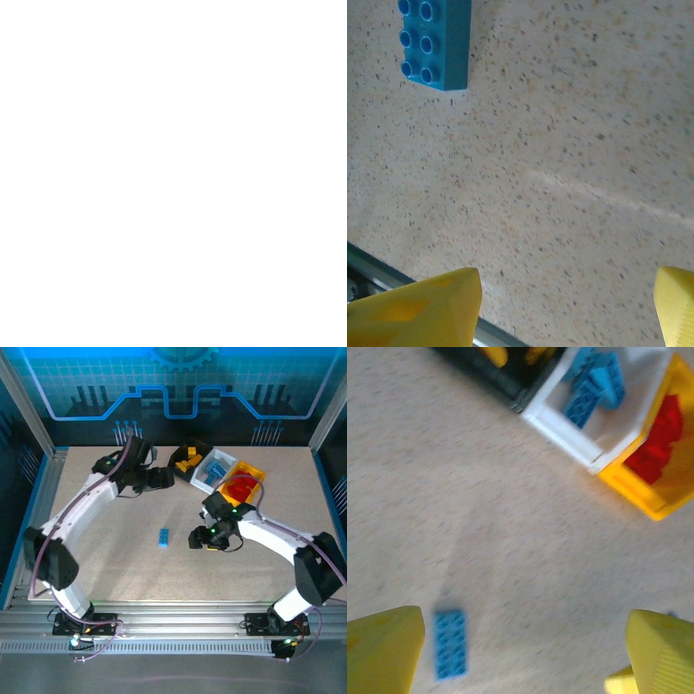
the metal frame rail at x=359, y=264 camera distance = 32.6 centimetres
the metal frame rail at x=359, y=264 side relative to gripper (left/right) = left
